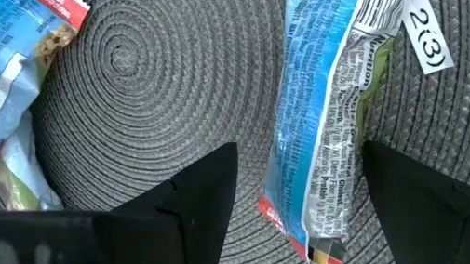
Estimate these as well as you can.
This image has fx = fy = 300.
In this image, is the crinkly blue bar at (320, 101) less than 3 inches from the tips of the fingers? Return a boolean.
True
